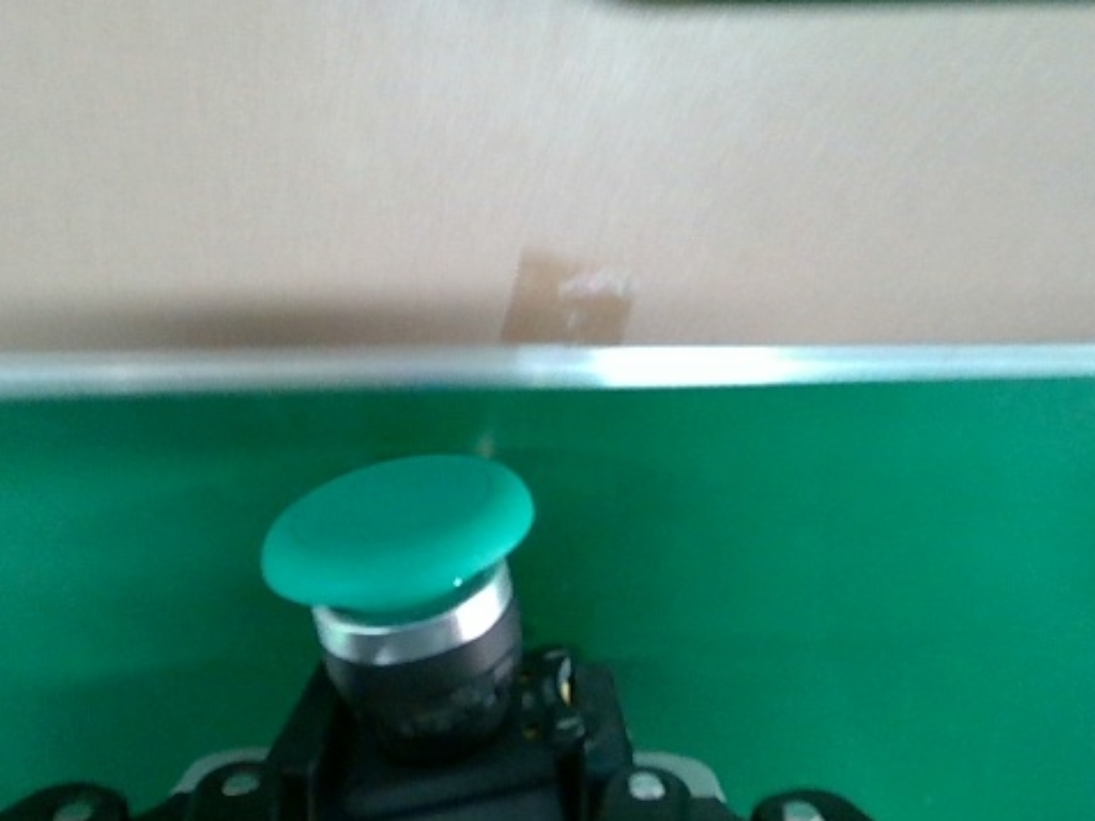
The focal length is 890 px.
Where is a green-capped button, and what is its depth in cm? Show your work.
Location: (387, 539)
Endpoints: (264, 566), (533, 506)
Apparent size = sqrt((533 - 264)^2 + (566 - 506)^2) = 276 px
Physical size ≈ 3.7 cm
Distance from the camera = focal length * physical size / apparent size = 890 * 3.7 / 276 = 11.9 cm
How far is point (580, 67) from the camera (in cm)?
20.5
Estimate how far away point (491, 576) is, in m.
0.124
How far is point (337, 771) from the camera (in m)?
0.138
